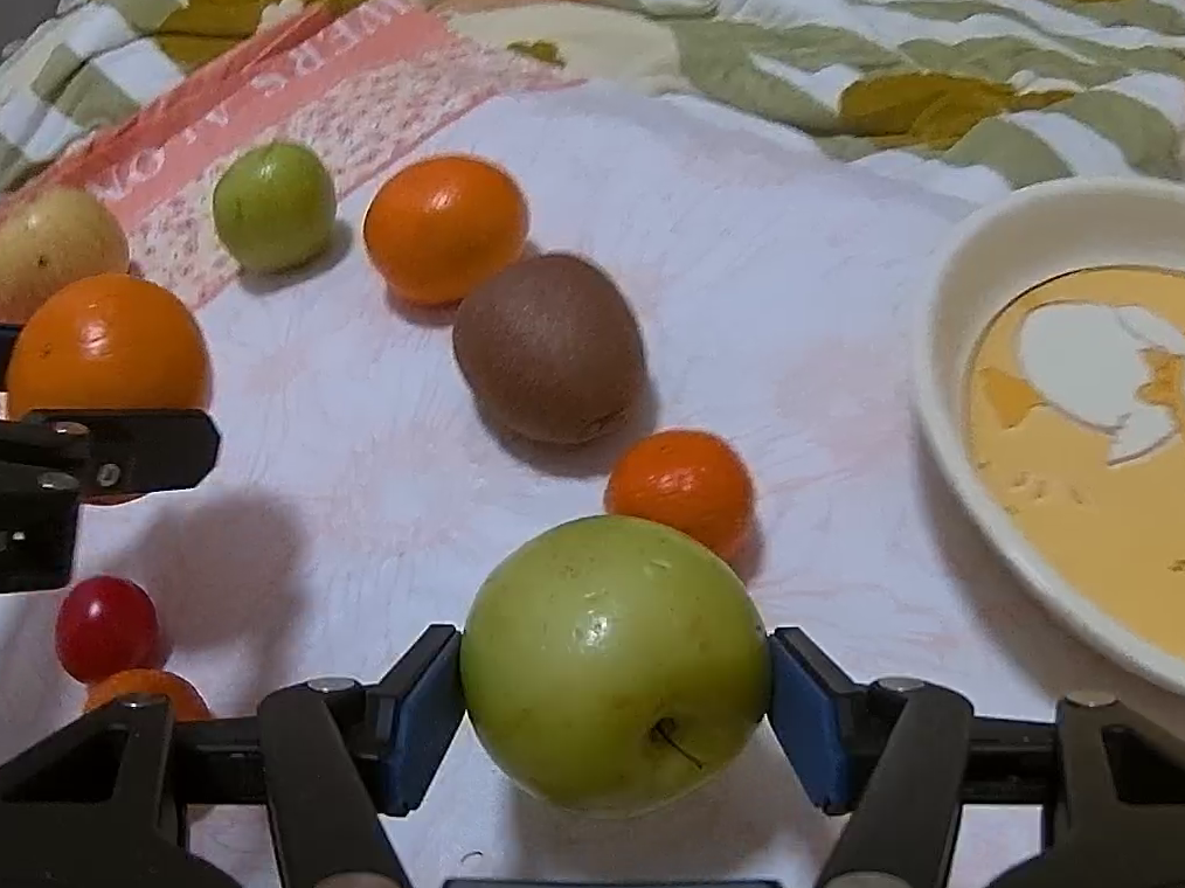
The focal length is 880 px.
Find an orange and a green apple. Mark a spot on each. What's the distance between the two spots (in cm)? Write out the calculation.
Orange: at (444, 222), depth: about 28.2 cm
Green apple: at (612, 649), depth: about 11.9 cm
Offset across the image: about 11.5 cm
Depth offset = 28.2 - 11.9 = 16.3 cm
Straight-line distance = sqrt(offset across the image^2 + depth offset^2) = sqrt(11.5^2 + 16.3^2) = 19.9 cm
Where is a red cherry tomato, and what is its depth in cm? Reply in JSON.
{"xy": [106, 633], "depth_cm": 20.4}
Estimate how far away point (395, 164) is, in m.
0.38
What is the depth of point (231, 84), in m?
0.46
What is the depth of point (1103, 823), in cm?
6.1
